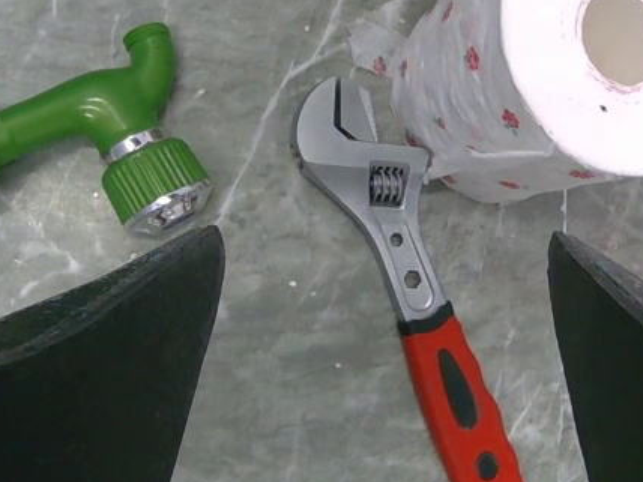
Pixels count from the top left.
Mirror the photo across its vertical centre line. From the red-handled wrench at [370, 173], which way is the green pipe fitting at [104, 105] now, right or left?

right

If a sideways scanning beam hits the green pipe fitting at [104, 105] after the red-handled wrench at [370, 173], is it travelling toward the left or right?

left

